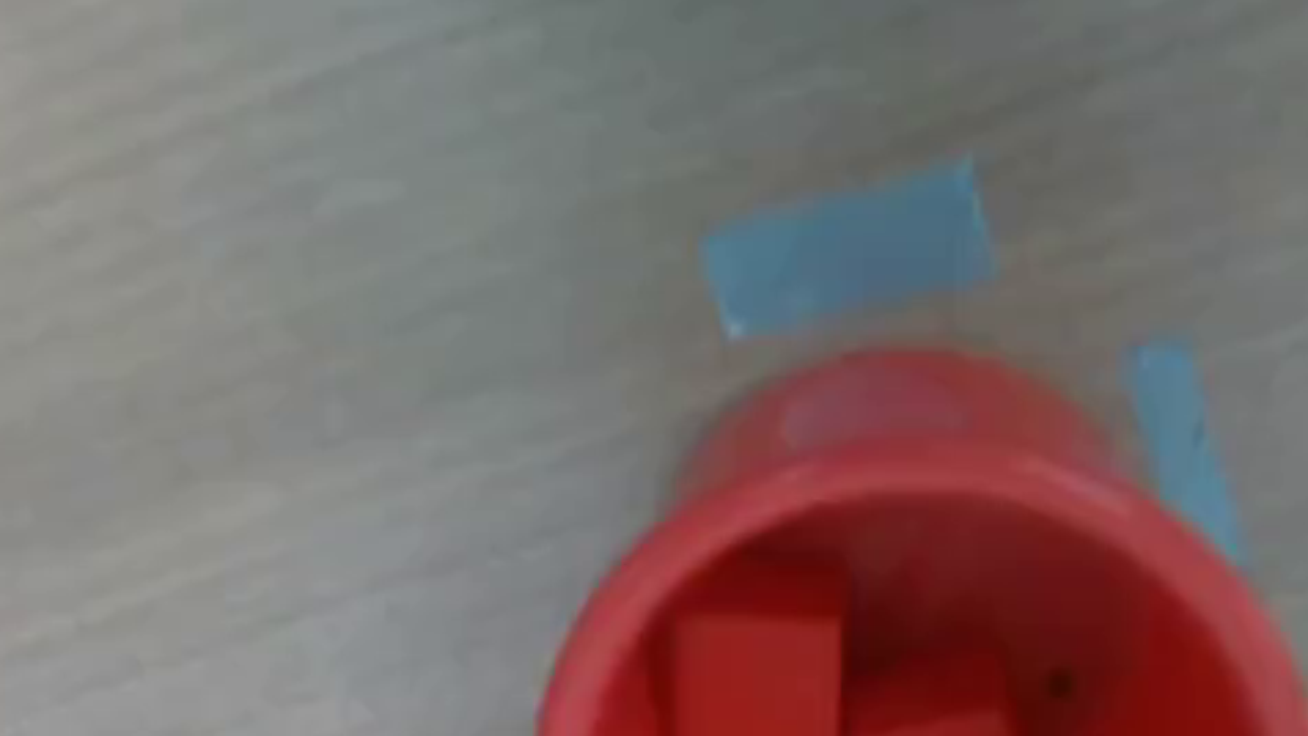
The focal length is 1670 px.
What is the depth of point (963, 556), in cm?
26.8
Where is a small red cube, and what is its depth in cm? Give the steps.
Pixel: (759, 633)
Edges: (672, 664), (842, 673)
Span in the image = sqrt((842 - 672)^2 + (673 - 664)^2) = 170 px
Actual span: about 2.5 cm
Distance from the camera = focal length * actual span / span in the image = 1670 * 2.5 / 170 = 24.6 cm
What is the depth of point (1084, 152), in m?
0.255
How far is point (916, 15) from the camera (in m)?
0.251
